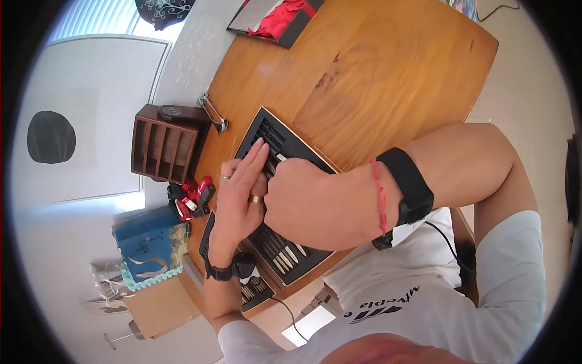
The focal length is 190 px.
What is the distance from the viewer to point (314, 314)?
1.869ft

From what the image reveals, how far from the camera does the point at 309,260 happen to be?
0.28 m

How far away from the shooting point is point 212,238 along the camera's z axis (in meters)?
0.29

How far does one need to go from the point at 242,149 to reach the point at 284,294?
1.023 feet

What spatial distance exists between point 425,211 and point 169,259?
799mm

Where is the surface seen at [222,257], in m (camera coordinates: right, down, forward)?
(-0.126, 0.127, 0.277)

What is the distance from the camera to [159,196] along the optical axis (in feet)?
1.73

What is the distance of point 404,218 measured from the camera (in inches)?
5.06

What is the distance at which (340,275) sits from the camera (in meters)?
0.47

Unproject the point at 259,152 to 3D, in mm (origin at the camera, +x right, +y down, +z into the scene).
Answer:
(-59, -44, 282)

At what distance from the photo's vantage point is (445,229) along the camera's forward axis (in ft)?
1.03

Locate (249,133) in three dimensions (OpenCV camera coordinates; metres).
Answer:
(-0.084, -0.083, 0.311)

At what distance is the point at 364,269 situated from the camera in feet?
1.34

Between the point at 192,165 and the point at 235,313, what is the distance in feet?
1.32

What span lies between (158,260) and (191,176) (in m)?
0.33

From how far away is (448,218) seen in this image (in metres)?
0.34

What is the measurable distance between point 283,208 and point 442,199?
14.8cm
